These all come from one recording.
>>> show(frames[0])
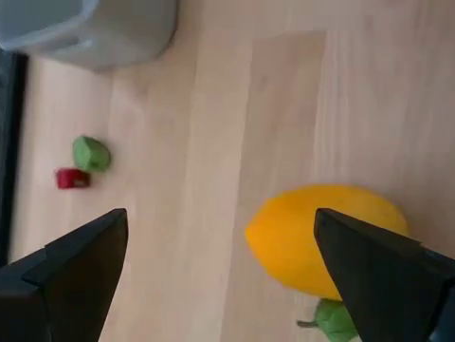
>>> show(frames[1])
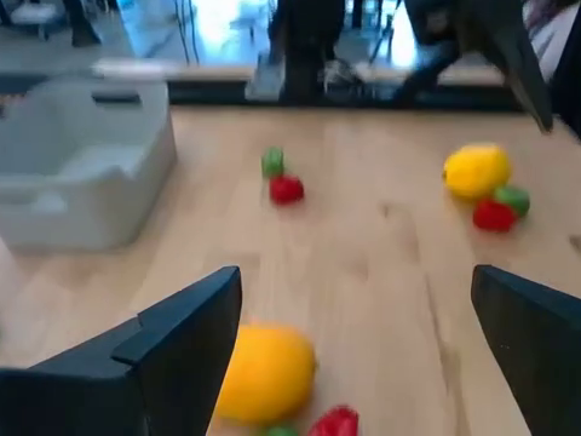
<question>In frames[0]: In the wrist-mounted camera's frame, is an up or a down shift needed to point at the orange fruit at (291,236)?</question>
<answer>In the wrist camera image, pointing straight at the orange fruit at (291,236) requires the gripper to move down.</answer>
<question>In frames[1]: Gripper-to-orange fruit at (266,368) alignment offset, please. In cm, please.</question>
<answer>The gripper is lined up with the orange fruit at (266,368) once it moves 3.9 centimeters left and 9.1 centimeters down.</answer>
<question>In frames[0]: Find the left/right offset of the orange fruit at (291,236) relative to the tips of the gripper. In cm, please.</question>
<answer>For the fingers to line up with the orange fruit at (291,236), the hand should shift 3.6 centimeters right.</answer>
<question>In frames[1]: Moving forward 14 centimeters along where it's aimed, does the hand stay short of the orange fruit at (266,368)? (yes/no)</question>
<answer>No</answer>
